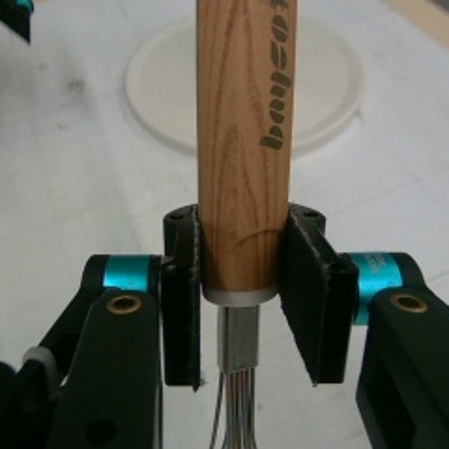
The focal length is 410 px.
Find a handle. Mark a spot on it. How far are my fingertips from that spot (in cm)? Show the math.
Where the fingertips would meet: pixel (229, 255), depth ≈ 11.2 cm
Handle: pixel (246, 36), depth ≈ 8.2 cm
Forward = object depth − fingertip depth = 8.2 − 11.2 = -3.0 cm
Right of the fingertips ≈ 0.1 cm
Down from the fingertips ≈ -4.7 cm
Total distance = √(forward² + right² + down²) = √((-3.0)² + 0.1² + (-4.7)²) = 5.6 cm
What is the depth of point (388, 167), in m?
0.301
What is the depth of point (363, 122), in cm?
33.0
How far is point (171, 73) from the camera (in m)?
0.363
